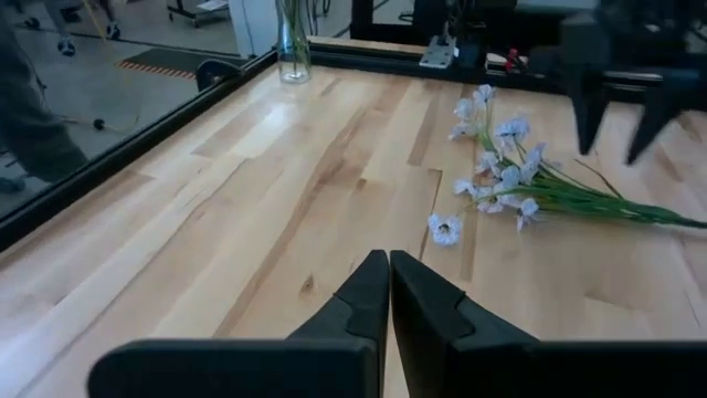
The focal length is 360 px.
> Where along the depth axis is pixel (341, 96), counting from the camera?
About 57.0 cm
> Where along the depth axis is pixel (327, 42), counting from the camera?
About 73.9 cm
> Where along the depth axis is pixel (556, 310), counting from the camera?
About 27.3 cm
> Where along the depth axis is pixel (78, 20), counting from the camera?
About 349.3 cm
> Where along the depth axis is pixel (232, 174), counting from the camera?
About 40.7 cm
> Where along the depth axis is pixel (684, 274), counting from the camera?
About 30.2 cm
